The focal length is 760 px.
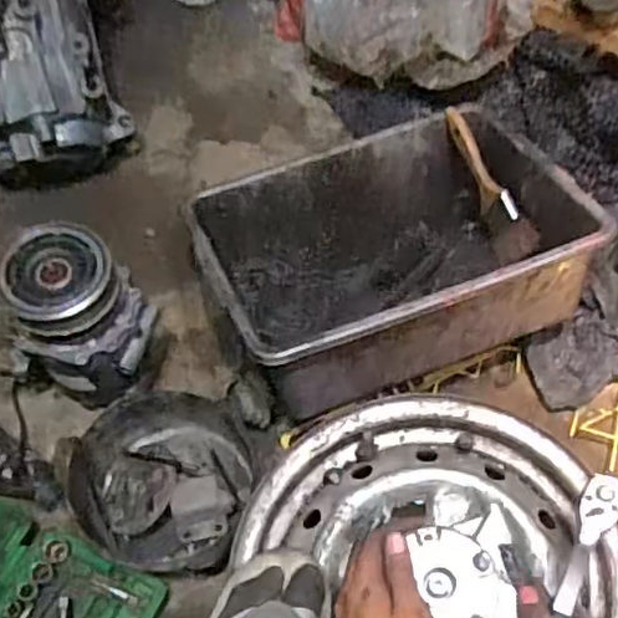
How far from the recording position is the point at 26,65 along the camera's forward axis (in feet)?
3.196

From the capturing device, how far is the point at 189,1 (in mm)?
1223

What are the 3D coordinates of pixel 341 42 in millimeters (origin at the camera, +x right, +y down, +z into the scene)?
(47, -329, 1079)

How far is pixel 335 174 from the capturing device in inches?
37.38

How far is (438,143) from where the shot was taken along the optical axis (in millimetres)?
977

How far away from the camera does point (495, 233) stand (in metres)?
0.928

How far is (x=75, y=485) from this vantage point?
78.1 centimetres

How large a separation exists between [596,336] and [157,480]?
1.728 ft

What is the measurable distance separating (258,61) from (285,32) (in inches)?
2.24

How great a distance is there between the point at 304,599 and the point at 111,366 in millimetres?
358

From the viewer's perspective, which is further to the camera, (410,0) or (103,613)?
(410,0)

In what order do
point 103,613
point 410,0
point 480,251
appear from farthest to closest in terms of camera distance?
point 410,0 → point 480,251 → point 103,613

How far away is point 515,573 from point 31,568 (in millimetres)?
491

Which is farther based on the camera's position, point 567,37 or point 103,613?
point 567,37

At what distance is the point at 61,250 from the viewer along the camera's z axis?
78.4cm

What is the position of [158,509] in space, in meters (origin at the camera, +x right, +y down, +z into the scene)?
(-0.156, 0.211, 0.777)

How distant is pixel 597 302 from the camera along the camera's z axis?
0.883 meters

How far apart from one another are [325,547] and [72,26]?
2.324ft

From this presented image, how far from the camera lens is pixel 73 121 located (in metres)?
0.983

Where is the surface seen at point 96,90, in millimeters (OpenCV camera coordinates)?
(-245, -242, 991)

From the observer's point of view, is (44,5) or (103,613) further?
(44,5)

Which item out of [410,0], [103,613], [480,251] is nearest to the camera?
[103,613]

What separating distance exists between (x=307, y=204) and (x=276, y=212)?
39 mm
